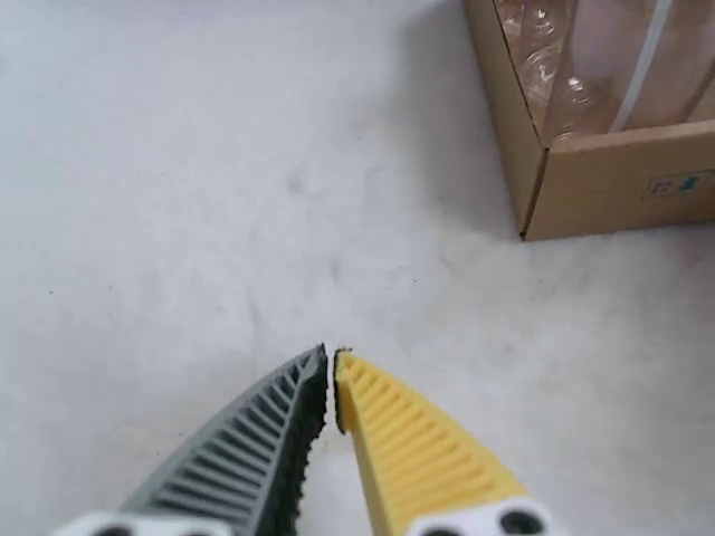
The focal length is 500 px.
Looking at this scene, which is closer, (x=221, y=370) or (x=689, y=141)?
(x=689, y=141)

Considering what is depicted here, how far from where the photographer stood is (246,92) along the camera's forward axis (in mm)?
257

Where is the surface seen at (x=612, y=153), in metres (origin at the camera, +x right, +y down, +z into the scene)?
(0.075, -0.034, 0.149)

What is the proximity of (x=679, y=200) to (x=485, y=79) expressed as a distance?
0.101 m

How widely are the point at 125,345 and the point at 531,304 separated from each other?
0.511 feet

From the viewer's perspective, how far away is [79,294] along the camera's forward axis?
0.212m

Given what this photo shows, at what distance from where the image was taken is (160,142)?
9.78 inches

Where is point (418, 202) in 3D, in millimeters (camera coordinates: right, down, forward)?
(25, -28, 211)

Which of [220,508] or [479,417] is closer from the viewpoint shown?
[220,508]

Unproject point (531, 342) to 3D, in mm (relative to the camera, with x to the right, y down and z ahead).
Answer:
(60, 26, 177)

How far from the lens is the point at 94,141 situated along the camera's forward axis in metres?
0.255

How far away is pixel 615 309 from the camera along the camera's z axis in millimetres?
179

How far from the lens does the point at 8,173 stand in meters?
0.252

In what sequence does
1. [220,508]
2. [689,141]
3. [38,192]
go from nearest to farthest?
[220,508] < [689,141] < [38,192]

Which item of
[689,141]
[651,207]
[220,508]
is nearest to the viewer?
[220,508]

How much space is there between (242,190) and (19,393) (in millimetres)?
119

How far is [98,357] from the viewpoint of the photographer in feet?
0.646

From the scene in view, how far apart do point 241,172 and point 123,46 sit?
0.129 m

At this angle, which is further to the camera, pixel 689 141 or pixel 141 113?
pixel 141 113

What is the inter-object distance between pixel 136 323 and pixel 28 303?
0.053m

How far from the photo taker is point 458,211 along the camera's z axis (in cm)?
20.6

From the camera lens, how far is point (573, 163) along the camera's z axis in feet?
0.499

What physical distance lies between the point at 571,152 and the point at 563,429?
0.087m
